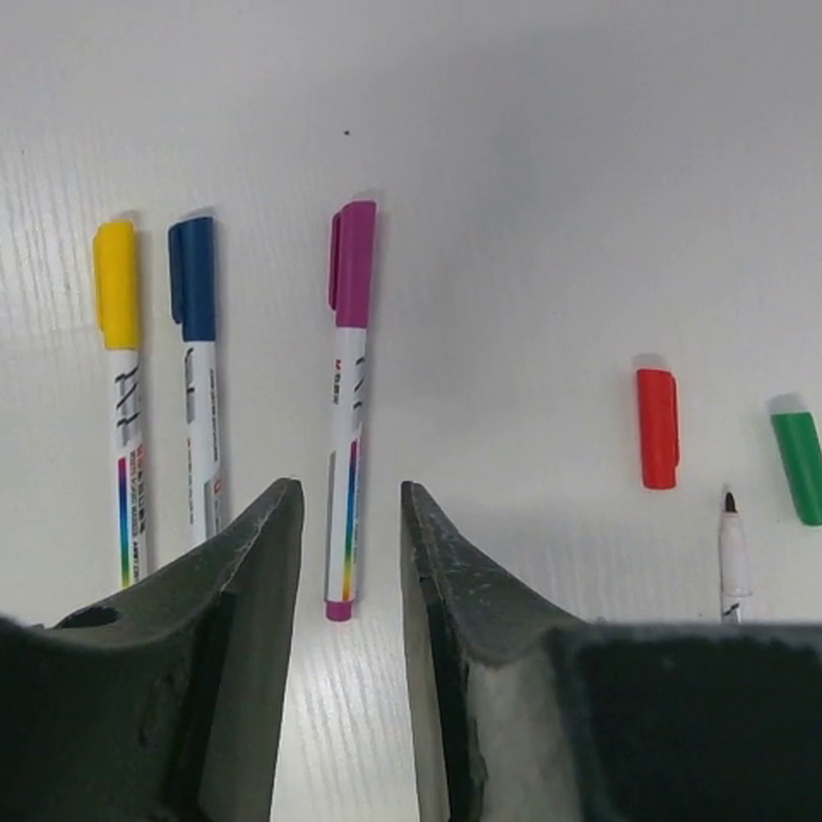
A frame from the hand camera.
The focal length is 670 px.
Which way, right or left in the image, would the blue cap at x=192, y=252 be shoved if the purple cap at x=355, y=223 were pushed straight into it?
left

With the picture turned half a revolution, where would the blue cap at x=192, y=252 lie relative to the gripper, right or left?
right

